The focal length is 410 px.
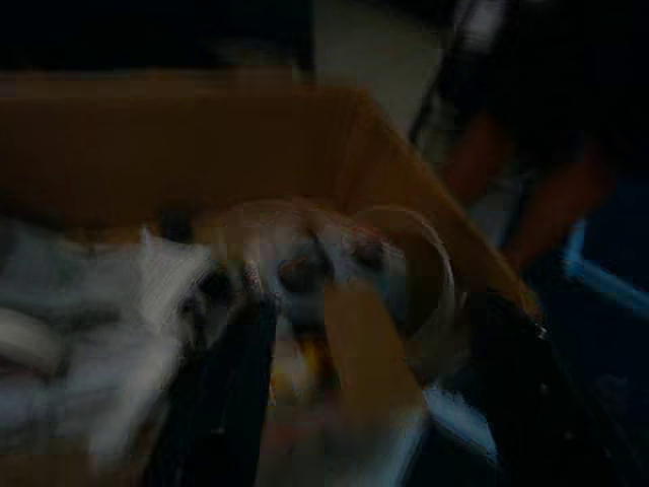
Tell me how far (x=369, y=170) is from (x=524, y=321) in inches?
14.06

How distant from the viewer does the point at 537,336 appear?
8.4cm

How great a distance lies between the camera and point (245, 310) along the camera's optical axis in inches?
3.87

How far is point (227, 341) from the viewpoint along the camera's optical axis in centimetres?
8.6

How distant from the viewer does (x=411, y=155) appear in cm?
38.0

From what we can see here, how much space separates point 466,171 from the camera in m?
0.92

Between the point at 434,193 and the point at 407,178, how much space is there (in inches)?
1.46

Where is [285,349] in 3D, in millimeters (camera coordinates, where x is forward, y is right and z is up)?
(286, -32, -75)

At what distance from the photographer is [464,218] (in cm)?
33.7

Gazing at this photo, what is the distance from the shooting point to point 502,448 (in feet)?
0.27

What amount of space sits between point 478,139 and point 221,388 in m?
0.93

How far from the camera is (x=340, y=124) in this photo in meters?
0.42

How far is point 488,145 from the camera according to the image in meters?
0.89

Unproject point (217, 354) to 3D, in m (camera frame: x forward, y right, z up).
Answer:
(0.082, -0.023, -0.022)

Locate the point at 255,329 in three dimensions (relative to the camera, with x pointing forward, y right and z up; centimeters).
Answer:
(9.0, -1.7, -1.9)

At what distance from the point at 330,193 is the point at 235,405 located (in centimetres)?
42.5

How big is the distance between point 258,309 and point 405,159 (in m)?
0.31

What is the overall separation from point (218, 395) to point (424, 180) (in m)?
0.33
